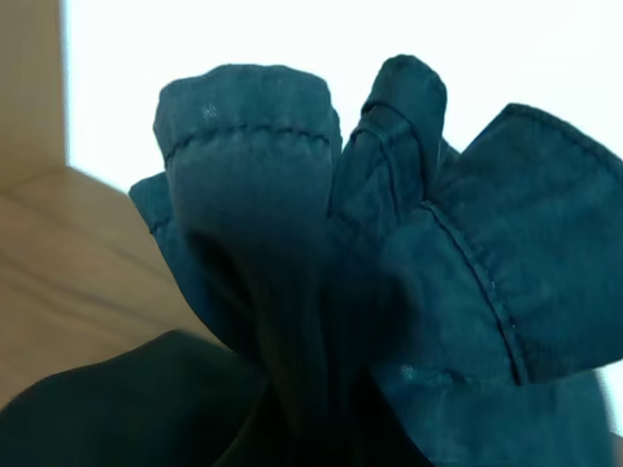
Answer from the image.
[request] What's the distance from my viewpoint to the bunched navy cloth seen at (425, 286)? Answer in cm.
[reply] 11.6 cm
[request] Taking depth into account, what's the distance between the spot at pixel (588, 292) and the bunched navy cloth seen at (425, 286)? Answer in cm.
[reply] 4.1 cm
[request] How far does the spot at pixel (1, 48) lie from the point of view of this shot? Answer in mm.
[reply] 369 mm
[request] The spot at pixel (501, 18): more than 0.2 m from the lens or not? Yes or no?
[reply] yes
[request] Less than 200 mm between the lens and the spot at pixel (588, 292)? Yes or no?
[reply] yes
